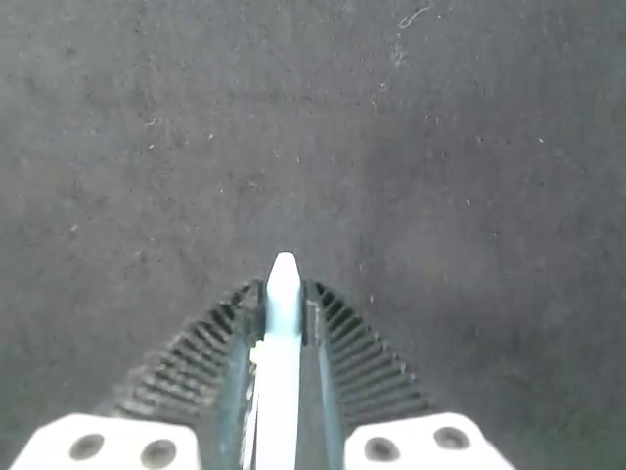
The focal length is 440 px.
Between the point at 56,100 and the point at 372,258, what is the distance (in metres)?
0.14

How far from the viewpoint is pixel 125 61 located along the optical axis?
0.17 meters

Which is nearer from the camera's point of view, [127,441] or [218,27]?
[127,441]

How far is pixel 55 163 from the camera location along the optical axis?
0.18m

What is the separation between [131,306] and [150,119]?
0.254 ft

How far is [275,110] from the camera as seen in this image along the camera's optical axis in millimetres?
171

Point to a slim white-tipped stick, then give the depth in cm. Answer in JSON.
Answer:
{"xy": [279, 382], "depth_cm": 12.9}

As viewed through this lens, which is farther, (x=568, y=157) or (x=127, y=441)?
(x=568, y=157)

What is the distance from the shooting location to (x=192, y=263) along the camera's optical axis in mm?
183

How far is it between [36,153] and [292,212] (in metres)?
0.11

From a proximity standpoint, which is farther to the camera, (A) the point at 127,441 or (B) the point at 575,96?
(B) the point at 575,96

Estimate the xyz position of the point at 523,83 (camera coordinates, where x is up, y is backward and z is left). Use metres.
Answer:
(0.053, -0.164, -0.080)

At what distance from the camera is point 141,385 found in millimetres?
87

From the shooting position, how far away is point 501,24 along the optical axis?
16.2 centimetres

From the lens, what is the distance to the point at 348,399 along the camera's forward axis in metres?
0.09

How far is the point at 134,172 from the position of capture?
7.02 inches

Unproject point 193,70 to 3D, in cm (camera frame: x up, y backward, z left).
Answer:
(6.1, -17.1, 4.3)

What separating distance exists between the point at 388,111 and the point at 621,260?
0.350 feet
